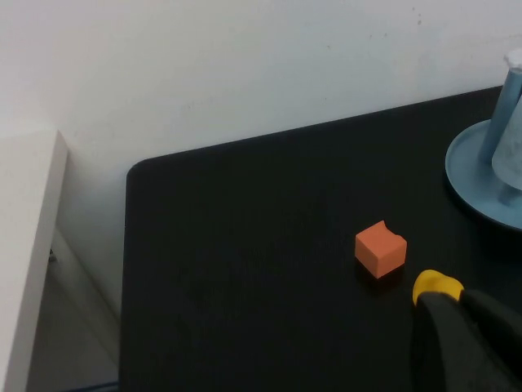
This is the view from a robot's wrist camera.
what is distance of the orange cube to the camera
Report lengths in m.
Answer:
approximately 0.520 m
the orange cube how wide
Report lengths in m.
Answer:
approximately 0.053 m
